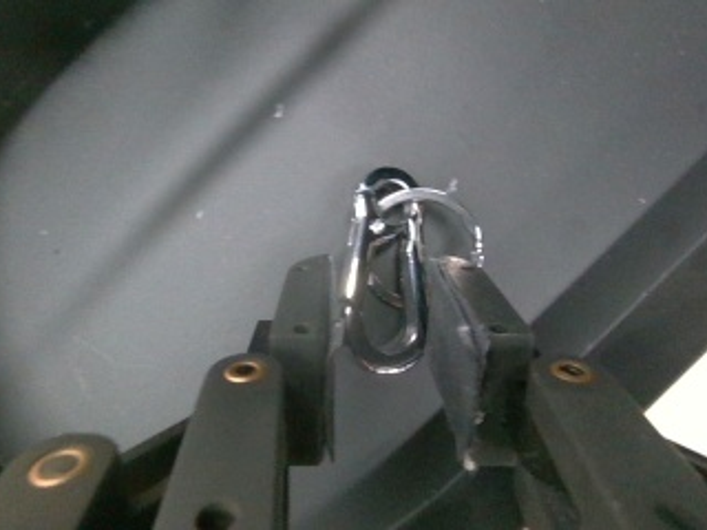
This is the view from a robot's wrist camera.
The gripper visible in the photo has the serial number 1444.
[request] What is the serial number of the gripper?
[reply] 1444.
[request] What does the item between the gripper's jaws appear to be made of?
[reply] Shiny metal.
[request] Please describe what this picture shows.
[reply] The picture shows a silver carabiner with a ring attached, positioned between the two dark jaws of a gripper above a smooth grey surface.
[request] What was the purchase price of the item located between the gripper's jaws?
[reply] Its price cannot be determined from the photo.
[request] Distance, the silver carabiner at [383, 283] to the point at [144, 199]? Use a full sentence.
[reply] The distance separating the silver carabiner at [383, 283] and the point at [144, 199] is roughly 65 millimetres.
